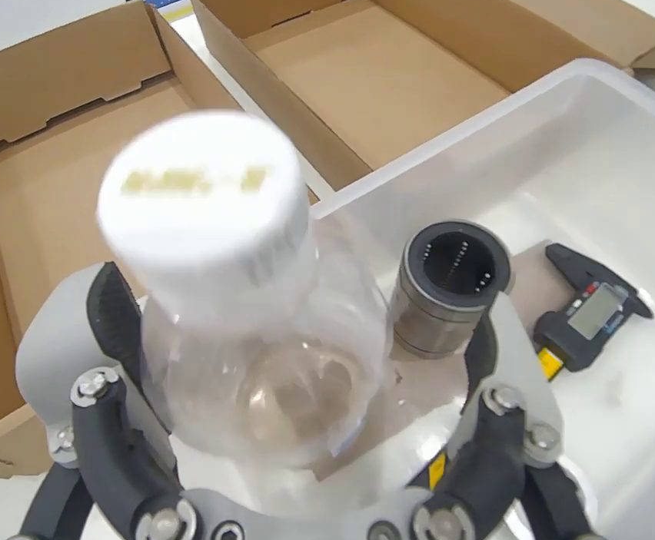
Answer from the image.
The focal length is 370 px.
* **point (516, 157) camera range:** 23.4 cm
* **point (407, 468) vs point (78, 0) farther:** Point (78, 0)
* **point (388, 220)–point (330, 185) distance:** 10.9 cm
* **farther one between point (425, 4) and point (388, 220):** Point (425, 4)
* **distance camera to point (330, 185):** 29.4 cm
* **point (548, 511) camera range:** 7.4 cm
